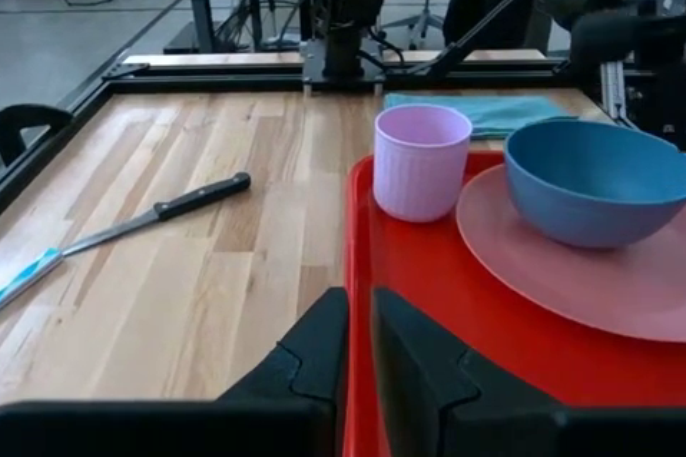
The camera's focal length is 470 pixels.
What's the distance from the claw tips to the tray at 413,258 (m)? ~0.311m
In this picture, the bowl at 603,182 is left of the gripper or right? right
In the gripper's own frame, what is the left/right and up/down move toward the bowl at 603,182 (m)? 0.265m to the right; 0.053m down
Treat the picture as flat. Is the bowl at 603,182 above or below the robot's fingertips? above
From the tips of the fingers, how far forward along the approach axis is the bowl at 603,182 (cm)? ~34.5cm
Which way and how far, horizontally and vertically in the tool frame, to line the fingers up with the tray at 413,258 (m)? 0.069m to the right; 0.108m down
